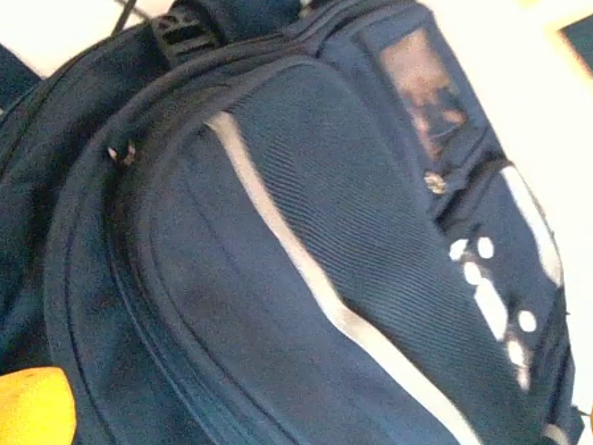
Looking at this photo, what's the depth of the surface at (348, 134)? Measure in inches. Use a full sentence. Answer: The surface at (348, 134) sits 9 inches from the camera.
Give the 3D distance separating the surface at (479, 60) and the surface at (544, 160). Measure in inches. Use a full sentence. Answer: The direct distance between the surface at (479, 60) and the surface at (544, 160) works out to 6 inches.
Can you estimate how far the surface at (237, 296) is from the surface at (348, 134)? Measure in inches. Use a full sentence. Answer: Between the surface at (348, 134) and the surface at (237, 296), the distance is 4 inches.
dist the surface at (17, 264) to the surface at (147, 404)? Measure in inches. Use a full sentence. Answer: The actual distance between the surface at (17, 264) and the surface at (147, 404) is close to 3 inches.
What's the camera depth reading for the surface at (147, 404)? Measure in inches. Use a full sentence. Answer: The z-distance from the camera to the surface at (147, 404) is 7 inches.
